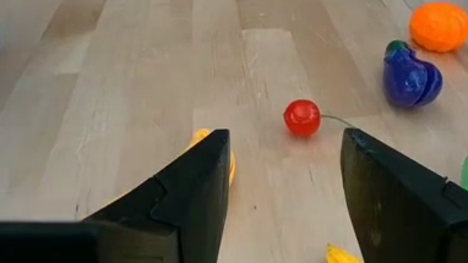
how much distance between gripper fingers and the cherry located at (303,116) Around 156 mm to the cherry located at (303,116).
